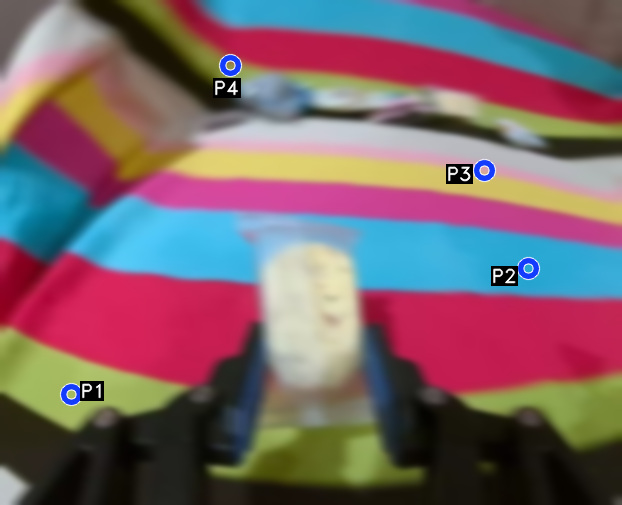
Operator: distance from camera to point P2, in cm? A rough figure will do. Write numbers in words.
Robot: Twenty centimetres
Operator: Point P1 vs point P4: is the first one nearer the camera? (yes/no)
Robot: Yes
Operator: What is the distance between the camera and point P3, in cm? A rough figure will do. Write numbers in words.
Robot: Twenty-eight centimetres
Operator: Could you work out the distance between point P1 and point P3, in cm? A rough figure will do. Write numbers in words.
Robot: Thirty-seven centimetres
